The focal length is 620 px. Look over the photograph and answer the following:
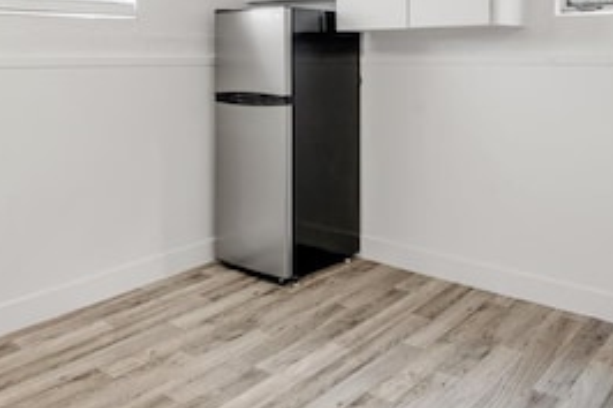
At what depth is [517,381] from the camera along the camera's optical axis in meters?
2.64

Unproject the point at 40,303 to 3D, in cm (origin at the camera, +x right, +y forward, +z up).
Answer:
(-130, 333, -45)

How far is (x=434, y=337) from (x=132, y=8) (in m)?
2.37

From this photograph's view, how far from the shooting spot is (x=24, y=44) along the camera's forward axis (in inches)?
120

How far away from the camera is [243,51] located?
3618 mm

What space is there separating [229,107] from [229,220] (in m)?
0.70

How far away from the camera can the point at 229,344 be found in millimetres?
3033

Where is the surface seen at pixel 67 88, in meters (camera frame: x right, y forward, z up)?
(-1.22, 3.26, 0.62)

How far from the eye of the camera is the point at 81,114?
3.34 metres

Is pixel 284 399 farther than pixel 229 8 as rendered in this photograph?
No

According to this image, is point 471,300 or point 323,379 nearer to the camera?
point 323,379

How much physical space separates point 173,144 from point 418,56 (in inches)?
61.2

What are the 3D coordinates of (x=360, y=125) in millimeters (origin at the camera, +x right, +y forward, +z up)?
(353, 3925, 520)

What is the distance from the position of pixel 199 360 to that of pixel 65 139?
1335 millimetres

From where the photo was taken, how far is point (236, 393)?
2.64m

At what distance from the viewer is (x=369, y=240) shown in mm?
4031

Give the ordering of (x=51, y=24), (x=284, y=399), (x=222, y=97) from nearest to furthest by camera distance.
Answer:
(x=284, y=399) < (x=51, y=24) < (x=222, y=97)

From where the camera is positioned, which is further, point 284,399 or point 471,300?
point 471,300

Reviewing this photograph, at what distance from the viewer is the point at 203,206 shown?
4.02 metres

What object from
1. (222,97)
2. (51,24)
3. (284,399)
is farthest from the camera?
(222,97)

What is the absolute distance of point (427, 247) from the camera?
12.3 ft

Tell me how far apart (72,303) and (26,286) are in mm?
262

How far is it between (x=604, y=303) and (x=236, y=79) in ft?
7.69
